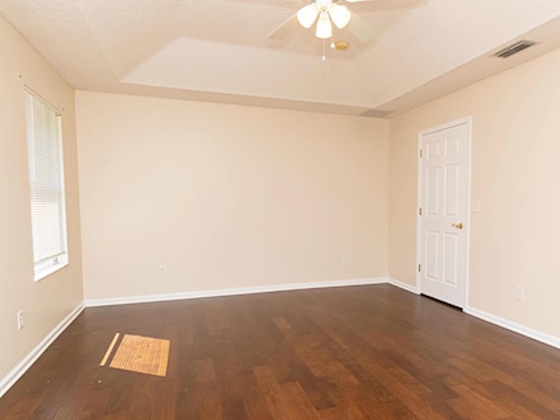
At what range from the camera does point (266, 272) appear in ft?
16.9

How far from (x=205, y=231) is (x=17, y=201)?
7.36ft

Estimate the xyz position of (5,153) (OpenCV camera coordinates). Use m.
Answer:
(-1.86, -0.38, 2.78)

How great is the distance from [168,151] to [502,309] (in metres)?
4.17

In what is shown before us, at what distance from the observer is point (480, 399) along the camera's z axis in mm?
2145

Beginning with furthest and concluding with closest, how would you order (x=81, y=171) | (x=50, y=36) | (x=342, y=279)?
(x=342, y=279) > (x=81, y=171) > (x=50, y=36)

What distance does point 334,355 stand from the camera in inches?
114

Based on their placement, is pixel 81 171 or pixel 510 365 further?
pixel 81 171

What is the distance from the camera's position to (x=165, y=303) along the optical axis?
183 inches

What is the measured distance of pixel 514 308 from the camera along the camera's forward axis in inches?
132

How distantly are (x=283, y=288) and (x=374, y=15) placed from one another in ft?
11.4

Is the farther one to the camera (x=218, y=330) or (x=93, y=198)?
(x=93, y=198)

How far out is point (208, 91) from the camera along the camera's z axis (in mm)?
4483

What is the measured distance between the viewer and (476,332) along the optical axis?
131 inches

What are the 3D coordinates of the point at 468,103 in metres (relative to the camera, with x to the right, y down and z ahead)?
(2.06, -1.16, 3.96)

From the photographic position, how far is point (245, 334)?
136 inches

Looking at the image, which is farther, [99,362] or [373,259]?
[373,259]

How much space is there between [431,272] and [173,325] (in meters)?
3.12

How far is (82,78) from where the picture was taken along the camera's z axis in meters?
4.13

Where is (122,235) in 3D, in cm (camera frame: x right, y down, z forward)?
(-188, 32, 470)

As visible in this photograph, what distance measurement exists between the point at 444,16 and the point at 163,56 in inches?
106

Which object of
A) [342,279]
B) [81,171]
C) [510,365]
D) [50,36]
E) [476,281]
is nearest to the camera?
[510,365]

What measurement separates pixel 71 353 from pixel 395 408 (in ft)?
8.48
